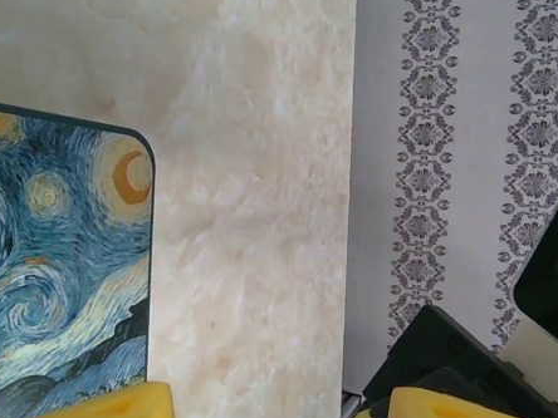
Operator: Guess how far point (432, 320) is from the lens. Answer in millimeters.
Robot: Depth: 164 millimeters.
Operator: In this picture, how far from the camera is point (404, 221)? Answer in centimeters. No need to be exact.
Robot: Approximately 66 centimeters.
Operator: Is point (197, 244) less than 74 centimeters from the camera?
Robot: yes
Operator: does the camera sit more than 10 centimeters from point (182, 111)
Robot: yes
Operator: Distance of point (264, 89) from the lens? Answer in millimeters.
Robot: Its depth is about 412 millimeters.
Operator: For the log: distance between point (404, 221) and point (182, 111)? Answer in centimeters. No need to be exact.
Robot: approx 41 centimeters
